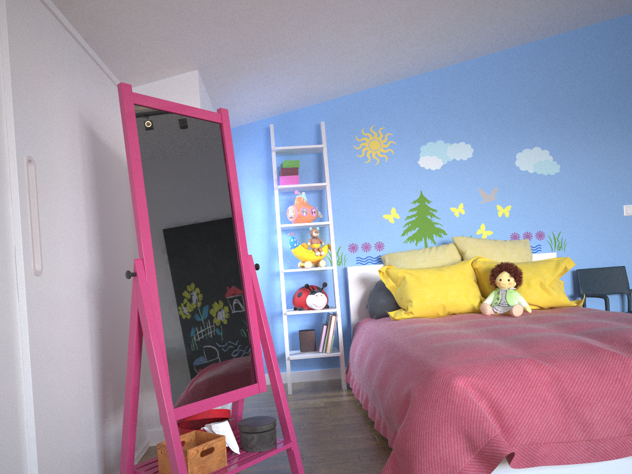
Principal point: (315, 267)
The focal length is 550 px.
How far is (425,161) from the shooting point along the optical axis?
403 cm

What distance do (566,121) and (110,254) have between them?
3.45m

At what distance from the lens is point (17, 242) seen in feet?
4.94

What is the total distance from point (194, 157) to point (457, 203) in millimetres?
2501

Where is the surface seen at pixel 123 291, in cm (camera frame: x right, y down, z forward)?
(-86, 11, 245)

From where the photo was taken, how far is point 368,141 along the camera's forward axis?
13.1 feet

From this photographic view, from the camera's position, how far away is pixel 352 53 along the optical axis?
3.16 meters

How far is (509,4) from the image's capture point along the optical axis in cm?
315

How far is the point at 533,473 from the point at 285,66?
7.71 ft

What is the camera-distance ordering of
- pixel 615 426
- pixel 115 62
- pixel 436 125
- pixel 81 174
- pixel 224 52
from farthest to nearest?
pixel 436 125
pixel 224 52
pixel 115 62
pixel 81 174
pixel 615 426

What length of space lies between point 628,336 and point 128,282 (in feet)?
7.06

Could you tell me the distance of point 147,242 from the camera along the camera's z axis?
181cm

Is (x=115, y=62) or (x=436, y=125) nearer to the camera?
(x=115, y=62)

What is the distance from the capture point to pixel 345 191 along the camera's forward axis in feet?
13.1

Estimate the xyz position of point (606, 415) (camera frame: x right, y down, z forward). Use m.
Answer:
(0.98, 0.50, 1.84)

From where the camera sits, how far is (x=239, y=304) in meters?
2.11

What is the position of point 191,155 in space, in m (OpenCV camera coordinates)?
(-0.47, -0.41, 2.03)

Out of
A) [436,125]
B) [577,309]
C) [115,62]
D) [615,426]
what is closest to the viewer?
[615,426]

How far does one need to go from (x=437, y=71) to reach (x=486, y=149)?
672mm

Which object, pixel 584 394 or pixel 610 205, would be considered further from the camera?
pixel 610 205

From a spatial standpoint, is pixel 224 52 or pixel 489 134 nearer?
pixel 224 52

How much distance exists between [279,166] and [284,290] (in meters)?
0.93

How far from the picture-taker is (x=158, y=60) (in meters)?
2.49
